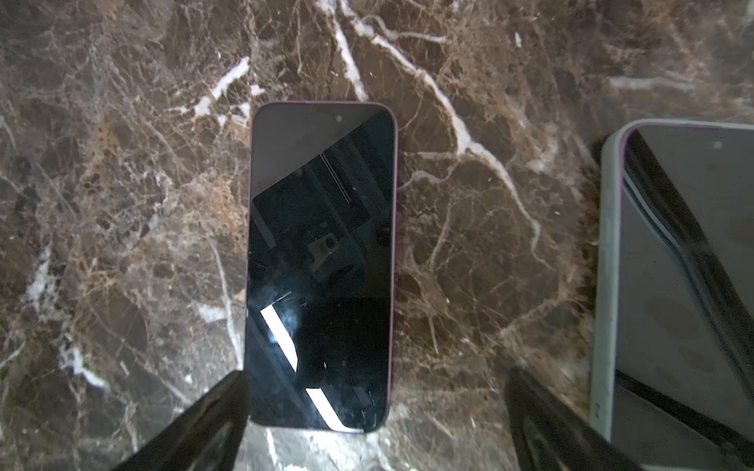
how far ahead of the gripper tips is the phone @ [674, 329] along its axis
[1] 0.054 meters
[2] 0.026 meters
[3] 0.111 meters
[2]
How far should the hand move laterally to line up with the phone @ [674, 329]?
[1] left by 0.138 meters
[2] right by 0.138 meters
[2]
